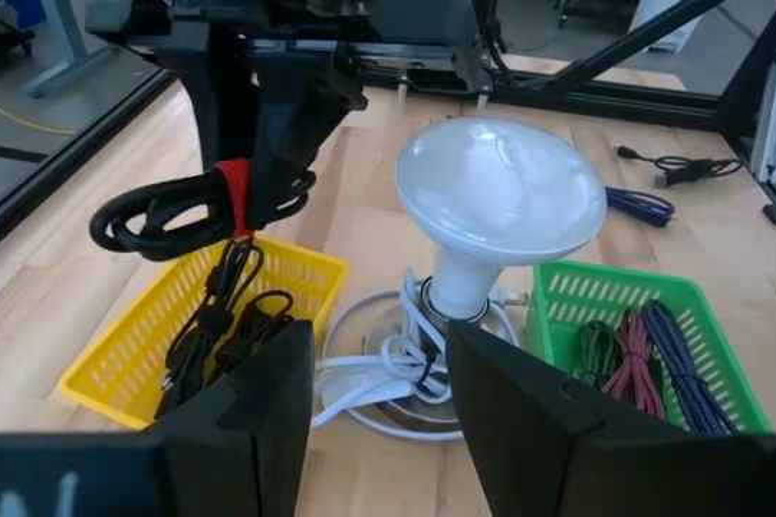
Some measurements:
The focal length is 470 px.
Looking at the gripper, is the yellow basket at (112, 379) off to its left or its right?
left

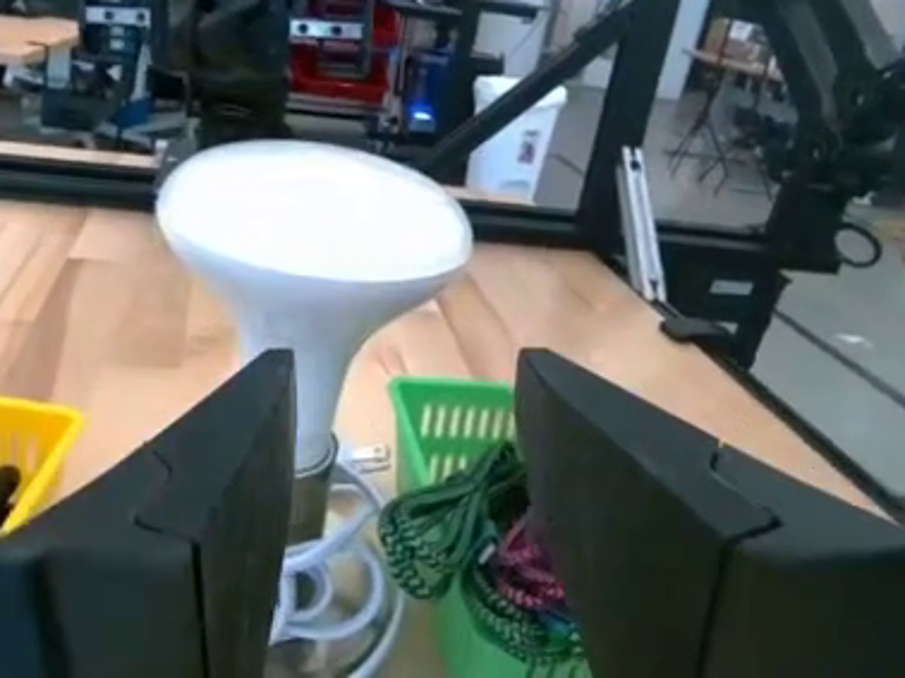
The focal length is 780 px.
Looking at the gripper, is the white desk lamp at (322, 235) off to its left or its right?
left

